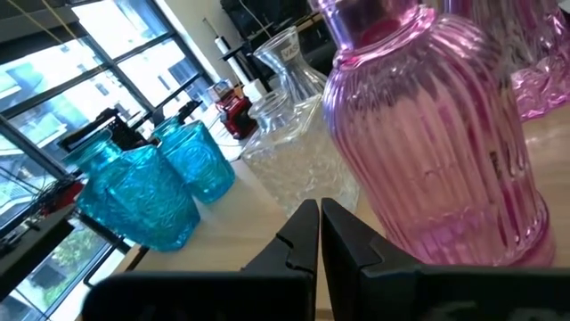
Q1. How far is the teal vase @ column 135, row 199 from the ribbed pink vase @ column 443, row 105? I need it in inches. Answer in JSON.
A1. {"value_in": 10.1}

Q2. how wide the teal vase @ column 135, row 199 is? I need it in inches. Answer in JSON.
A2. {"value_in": 3.3}

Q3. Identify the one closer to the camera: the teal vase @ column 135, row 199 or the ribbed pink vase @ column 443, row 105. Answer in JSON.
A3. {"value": "ribbed pink vase"}

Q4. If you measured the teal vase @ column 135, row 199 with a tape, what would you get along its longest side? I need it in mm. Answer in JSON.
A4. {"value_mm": 127}

